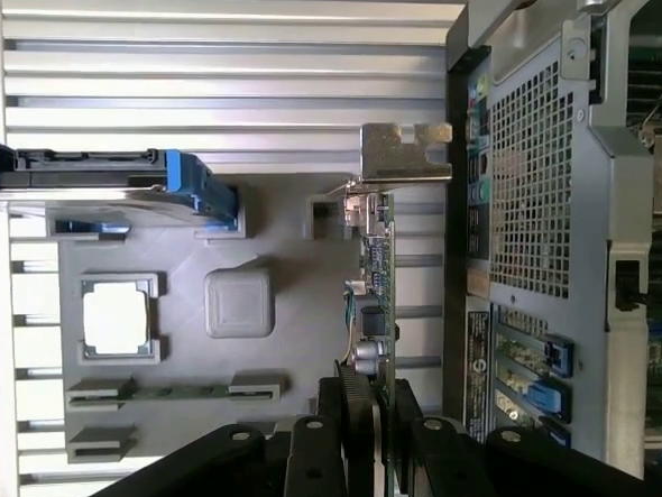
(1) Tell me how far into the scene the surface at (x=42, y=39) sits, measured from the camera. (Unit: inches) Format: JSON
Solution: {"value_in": 12.6}
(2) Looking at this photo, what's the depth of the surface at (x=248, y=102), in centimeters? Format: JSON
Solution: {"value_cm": 32.9}
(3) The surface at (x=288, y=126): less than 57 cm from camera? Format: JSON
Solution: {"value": true}
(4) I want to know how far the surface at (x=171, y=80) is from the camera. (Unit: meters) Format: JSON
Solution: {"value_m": 0.326}
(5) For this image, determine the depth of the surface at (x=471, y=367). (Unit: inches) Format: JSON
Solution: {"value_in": 12.7}
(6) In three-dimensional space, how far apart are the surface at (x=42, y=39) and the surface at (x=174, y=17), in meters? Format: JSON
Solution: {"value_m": 0.096}
